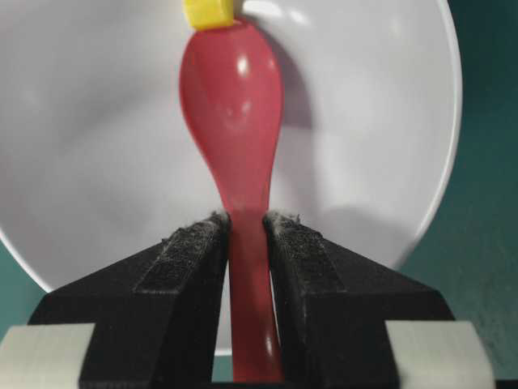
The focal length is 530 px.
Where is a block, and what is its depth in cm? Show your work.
Location: (208, 12)
Endpoints: (185, 15), (234, 15)
Size in pixels = 234 - 185 = 49 px
True size ~ 1.7 cm
Depth = focal length * true size / size in pixels = 530 * 1.7 / 49 = 18.4 cm
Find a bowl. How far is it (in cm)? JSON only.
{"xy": [98, 162], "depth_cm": 20.5}
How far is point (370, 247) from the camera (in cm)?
17.5
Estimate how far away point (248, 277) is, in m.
0.163
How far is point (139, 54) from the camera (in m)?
0.202
